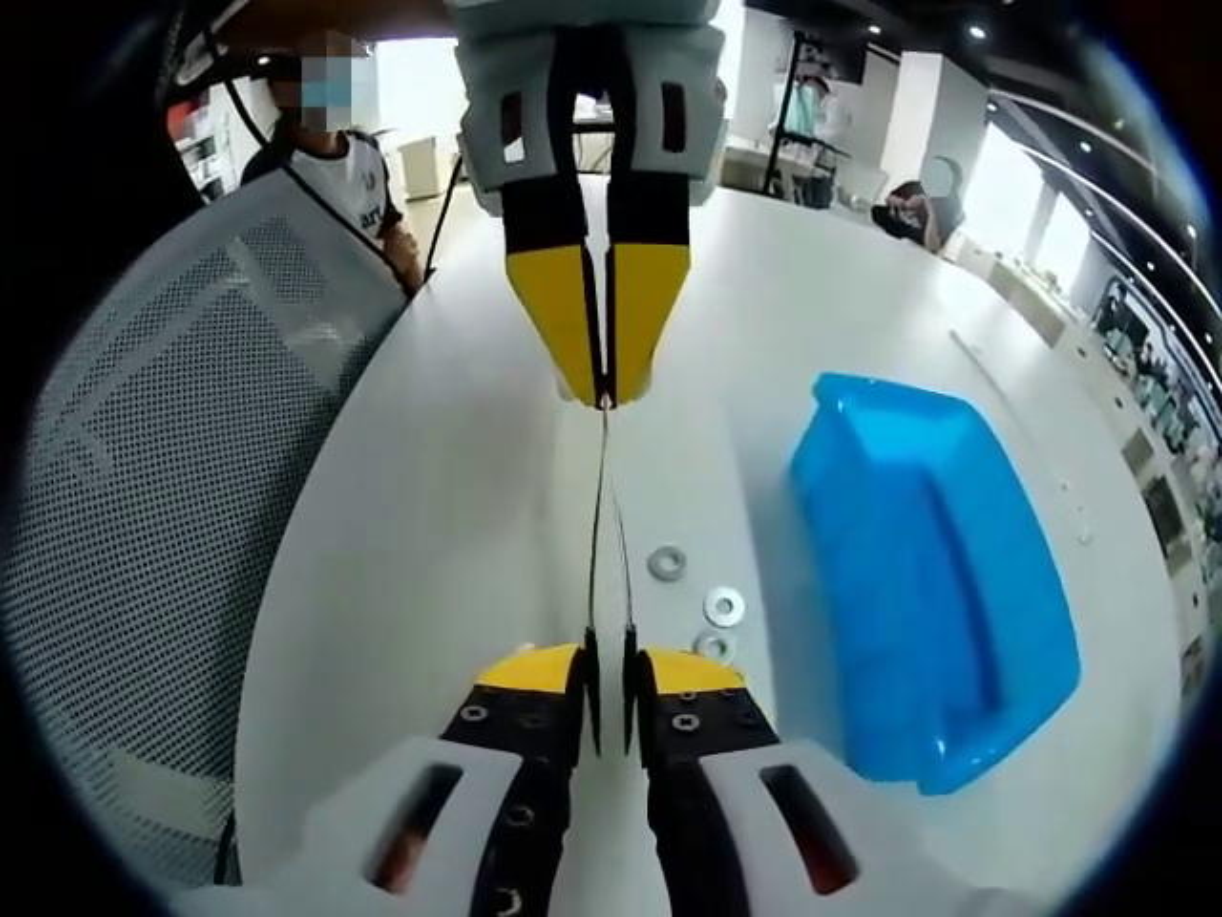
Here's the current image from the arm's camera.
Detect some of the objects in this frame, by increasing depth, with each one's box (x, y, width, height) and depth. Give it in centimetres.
metal washer: [693, 630, 44, 33]; 13.4 cm
metal washer: [703, 586, 44, 43]; 14.4 cm
metal washer: [647, 544, 40, 39]; 15.4 cm

